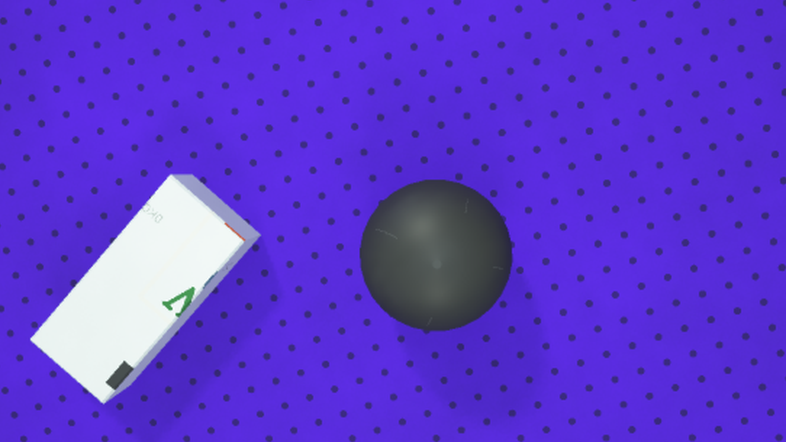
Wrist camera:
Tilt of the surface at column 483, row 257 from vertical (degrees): 55°
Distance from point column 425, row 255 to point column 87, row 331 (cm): 12 cm
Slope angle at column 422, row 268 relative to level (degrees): 10°
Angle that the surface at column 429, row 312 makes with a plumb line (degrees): 50°
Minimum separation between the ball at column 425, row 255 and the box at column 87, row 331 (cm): 4 cm
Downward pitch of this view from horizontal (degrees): 86°
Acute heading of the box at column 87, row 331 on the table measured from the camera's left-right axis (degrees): 49°
